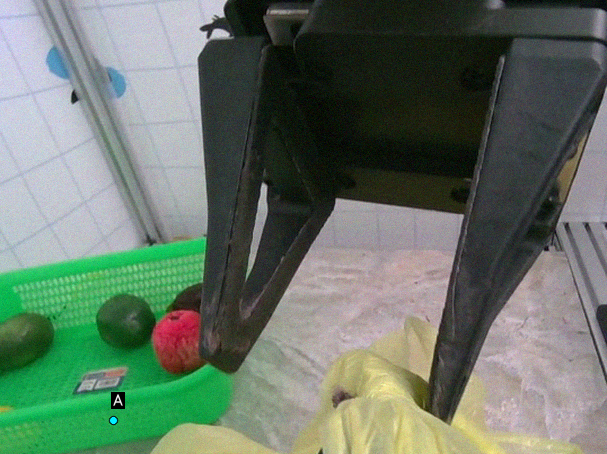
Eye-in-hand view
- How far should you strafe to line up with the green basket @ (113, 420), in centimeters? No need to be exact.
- Left: 23 centimetres.
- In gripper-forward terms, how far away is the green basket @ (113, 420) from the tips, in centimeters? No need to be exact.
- Approx. 22 centimetres.
